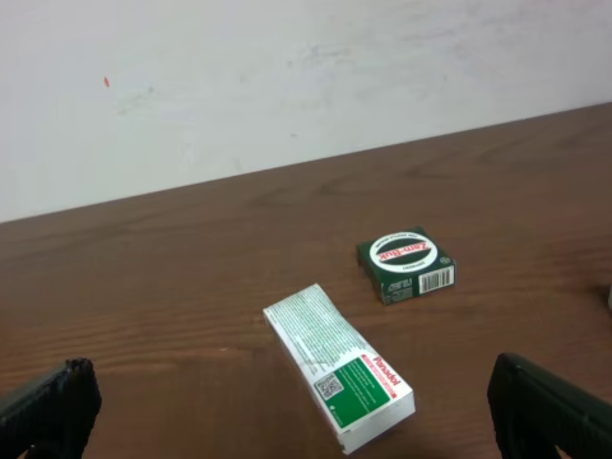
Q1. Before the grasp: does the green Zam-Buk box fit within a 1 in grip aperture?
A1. No.

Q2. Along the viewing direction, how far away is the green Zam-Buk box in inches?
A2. About 13.1 in.

